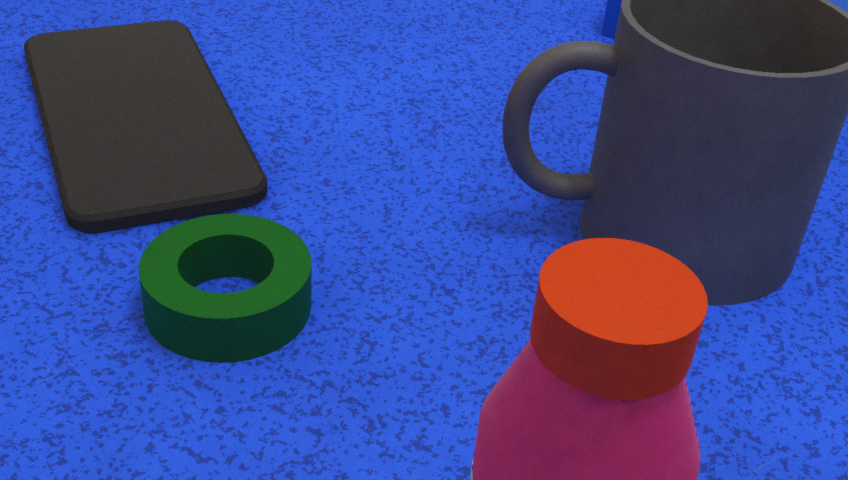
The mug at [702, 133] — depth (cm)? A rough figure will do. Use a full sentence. In this image, the depth of the mug at [702, 133] is roughly 35 cm.
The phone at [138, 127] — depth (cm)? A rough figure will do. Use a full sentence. In this image, the depth of the phone at [138, 127] is roughly 44 cm.
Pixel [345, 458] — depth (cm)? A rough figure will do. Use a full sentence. In this image, the depth of pixel [345, 458] is roughly 31 cm.
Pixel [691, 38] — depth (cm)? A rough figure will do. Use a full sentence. In this image, the depth of pixel [691, 38] is roughly 41 cm.
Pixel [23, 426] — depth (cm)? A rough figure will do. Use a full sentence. In this image, the depth of pixel [23, 426] is roughly 32 cm.
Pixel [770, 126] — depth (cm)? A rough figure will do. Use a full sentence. In this image, the depth of pixel [770, 126] is roughly 34 cm.
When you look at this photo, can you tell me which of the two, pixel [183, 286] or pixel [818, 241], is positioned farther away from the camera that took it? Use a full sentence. Comparing pixel [183, 286] with pixel [818, 241], the object at greater depth is pixel [818, 241].
